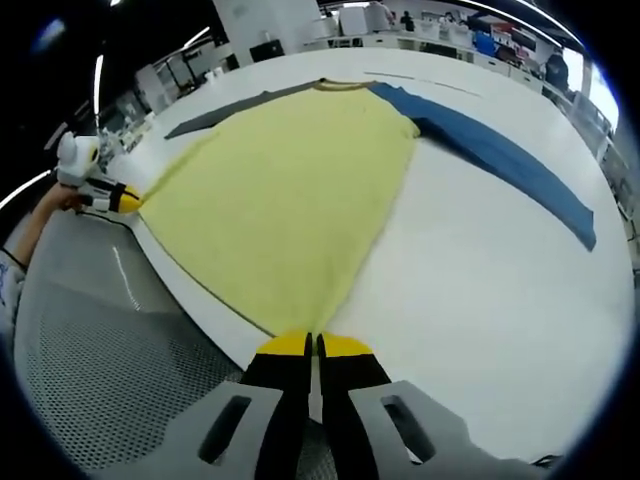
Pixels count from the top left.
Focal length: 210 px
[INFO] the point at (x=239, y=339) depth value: 131 millimeters.
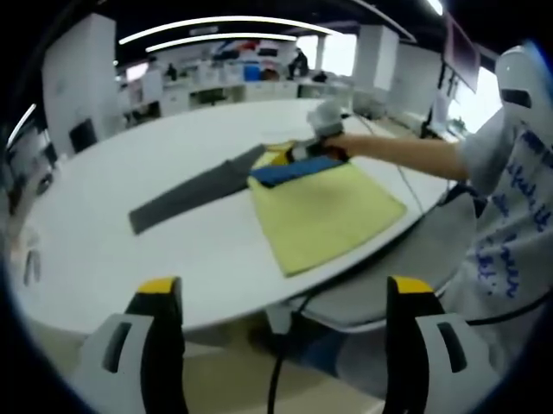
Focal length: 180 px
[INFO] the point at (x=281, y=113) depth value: 927 millimeters.
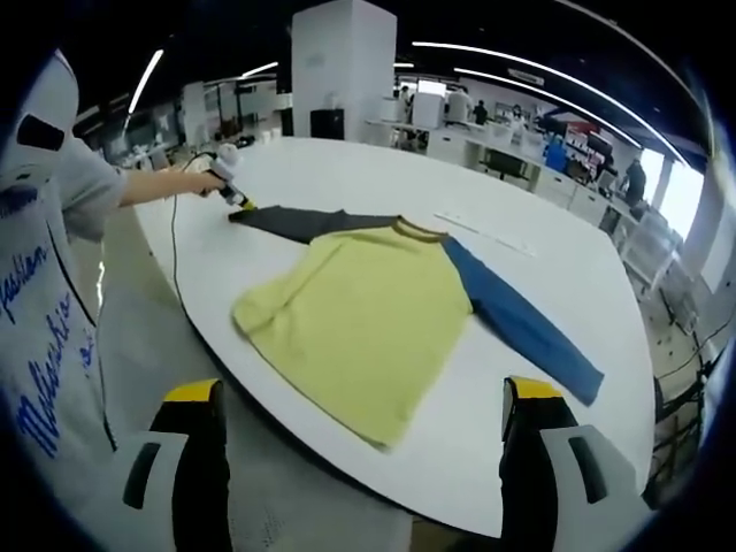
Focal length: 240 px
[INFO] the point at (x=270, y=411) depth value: 243 millimeters.
